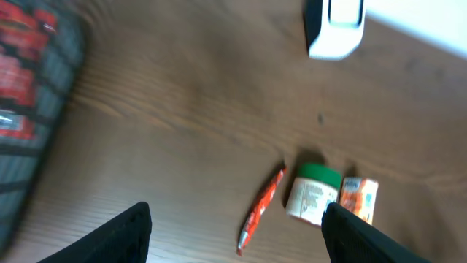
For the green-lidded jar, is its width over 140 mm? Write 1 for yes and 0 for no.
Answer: 0
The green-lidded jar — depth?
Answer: Roughly 343 mm from the viewpoint.
